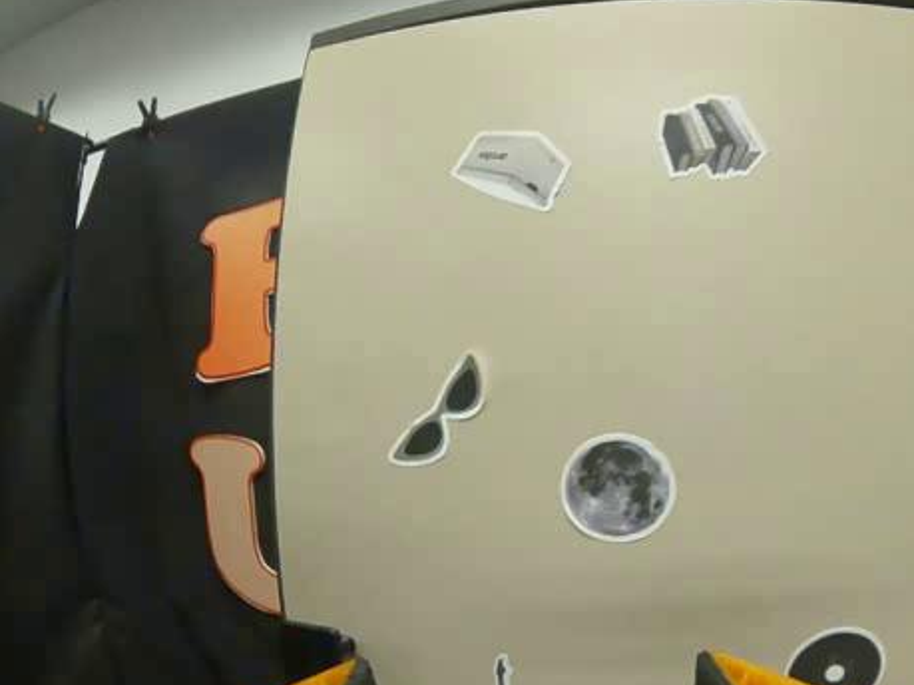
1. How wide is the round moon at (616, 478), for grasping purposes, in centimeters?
4.6 cm.
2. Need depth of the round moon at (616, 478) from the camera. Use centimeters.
26.7 cm.
